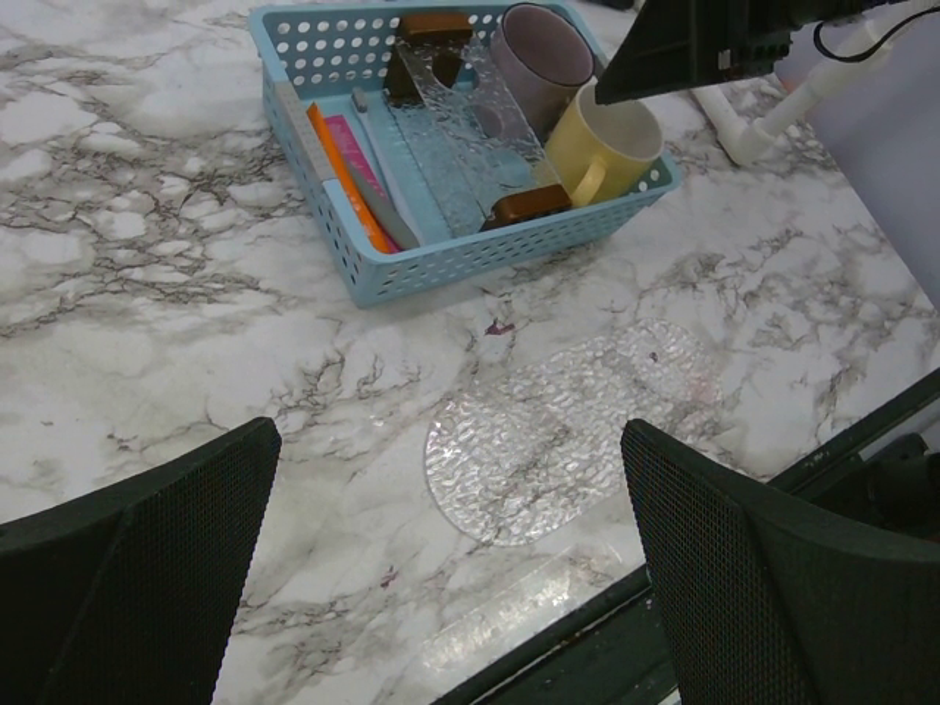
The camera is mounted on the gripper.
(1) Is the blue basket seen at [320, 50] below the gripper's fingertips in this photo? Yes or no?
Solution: No.
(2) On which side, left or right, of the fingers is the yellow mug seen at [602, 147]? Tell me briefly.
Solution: Right, that's it.
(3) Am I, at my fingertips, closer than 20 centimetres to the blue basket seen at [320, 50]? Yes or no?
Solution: no
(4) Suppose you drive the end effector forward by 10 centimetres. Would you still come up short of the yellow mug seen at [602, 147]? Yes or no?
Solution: yes
